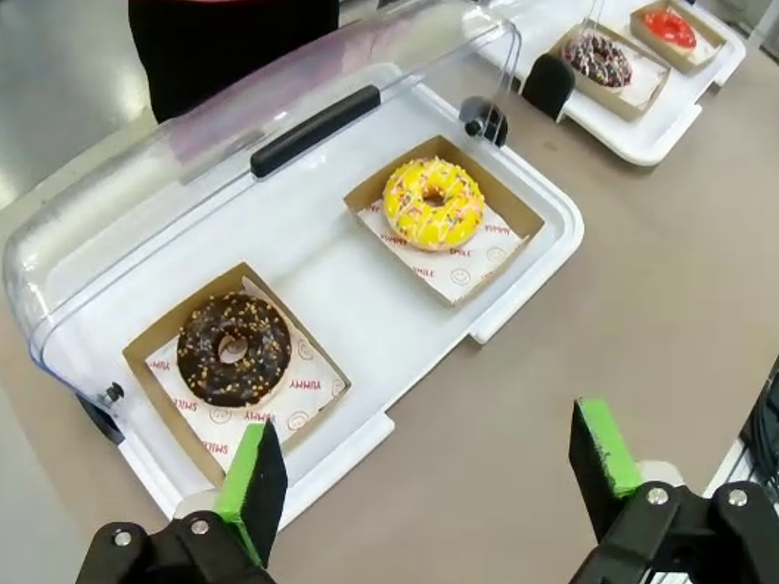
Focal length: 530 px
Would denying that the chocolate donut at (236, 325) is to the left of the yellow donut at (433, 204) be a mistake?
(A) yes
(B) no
(A)
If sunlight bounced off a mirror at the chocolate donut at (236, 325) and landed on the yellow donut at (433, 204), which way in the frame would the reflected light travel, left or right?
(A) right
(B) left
(A)
